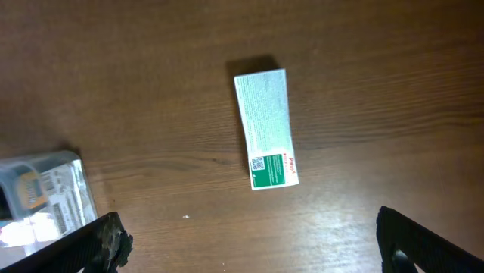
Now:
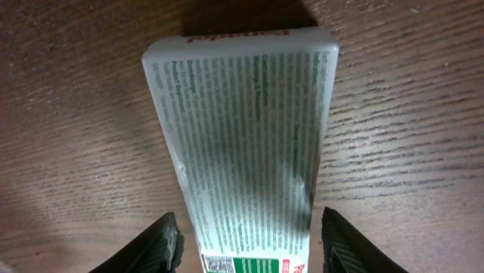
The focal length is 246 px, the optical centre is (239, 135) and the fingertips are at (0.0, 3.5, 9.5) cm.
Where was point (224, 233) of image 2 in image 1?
[258, 141]
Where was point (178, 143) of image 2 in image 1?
[243, 102]
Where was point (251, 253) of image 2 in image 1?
[270, 152]
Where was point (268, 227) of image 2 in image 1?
[275, 135]
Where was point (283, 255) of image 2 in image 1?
[283, 151]
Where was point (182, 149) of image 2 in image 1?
[244, 104]
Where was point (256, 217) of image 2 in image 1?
[270, 130]
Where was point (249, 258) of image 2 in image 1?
[270, 156]
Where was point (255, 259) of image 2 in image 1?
[272, 156]
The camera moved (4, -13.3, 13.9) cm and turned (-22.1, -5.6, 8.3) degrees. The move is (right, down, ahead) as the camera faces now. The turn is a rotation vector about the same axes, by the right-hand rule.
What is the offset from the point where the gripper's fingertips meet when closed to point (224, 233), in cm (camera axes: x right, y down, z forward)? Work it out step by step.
In image 1: (258, 141)
Lens distortion: small
Corrected for the turn = (258, 141) rotated by (22.1, 5.6, -8.3) degrees = (278, 37)
Disparity in y = 37 - 233 = -196 px
Pixels from centre = 37 - 135 = -98 px
Depth = (focal length × move down - pixels from centre × move ahead) / disparity = (246 × (-13.3) - (-98) × 13.9) / (-196) = (-3271.8 - (-1362.2)) / (-196) = -1909.6 / (-196) = 9.7 cm
Right of the camera = (x - centre x) × depth / focal length = (224 - 239) × 9.7 / 246 = -0.6 cm
Down from the camera = (y - centre y) × depth / focal length = (233 - 135) × 9.7 / 246 = 3.9 cm
Offset = (right, down, depth) - fingertips = (-0.6, 3.9, 9.7) - (0.0, 3.5, 9.5) = (-0.6, 0.4, 0.2) cm
Between the fingers? yes
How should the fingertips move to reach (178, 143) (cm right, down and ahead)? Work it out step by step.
In image 1: (243, 102)
Lens distortion: small
Corrected for the turn = (243, 102) rotated by (22.1, 5.6, -8.3) degrees = (257, -8)
Disparity in y = -8 - 143 = -151 px
Pixels from centre = -8 - 135 = -143 px
Depth = (focal length × move down - pixels from centre × move ahead) / disparity = (246 × (-13.3) - (-143) × 13.9) / (-151) = (-3271.8 - (-1987.7)) / (-151) = -1284.1 / (-151) = 8.5 cm
Right of the camera = (x - centre x) × depth / focal length = (178 - 239) × 8.5 / 246 = -2.1 cm
Down from the camera = (y - centre y) × depth / focal length = (143 - 135) × 8.5 / 246 = 0.3 cm
Offset = (right, down, depth) - fingertips = (-2.1, 0.3, 8.5) - (0.0, 3.5, 9.5) = (-2.1, -3.2, -1.0) cm
Between the fingers? no
